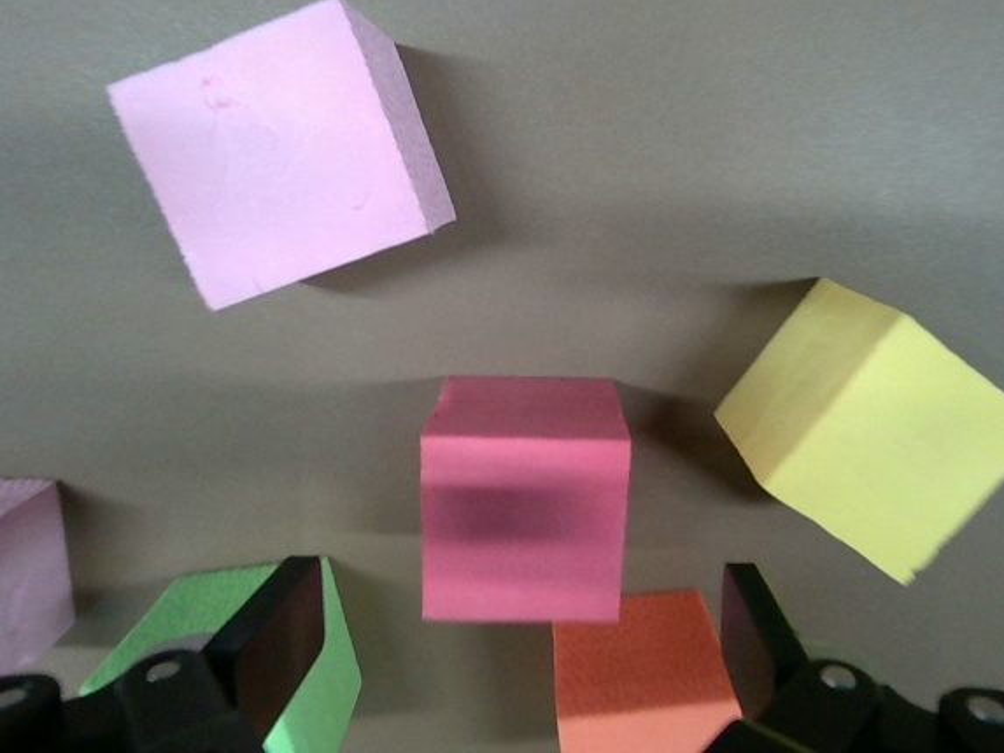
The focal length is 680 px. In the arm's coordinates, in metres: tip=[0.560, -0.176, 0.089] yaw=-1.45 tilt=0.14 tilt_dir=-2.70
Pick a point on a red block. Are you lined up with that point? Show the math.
Red block: at (523, 499)
Where the gripper would land: (525, 528)
Gap right in the picture ~ 0.000 m
Gap up in the picture ~ 0.009 m
Picture right, in the arm's axes = (cos(yaw), sin(yaw)) = (cos(-1.45), sin(-1.45)) = (0.121, -0.993)
Picture up, in the arm's axes = (-sin(yaw), cos(yaw)) = (0.993, 0.121)
Move = gap right * picture right + gap up * picture up = 0.000 * (0.121, -0.993) + 0.009 * (0.993, 0.121) = (0.009, 0.001) m
Goal = tip + move = (0.560, -0.176) + (0.009, 0.001) = (0.569, -0.175) m
Distance to move = sqrt(0.009**2 + 0.001**2) = 0.009 m
Lined up (within 0.02 m)? 0.009 < 0.02, so yes
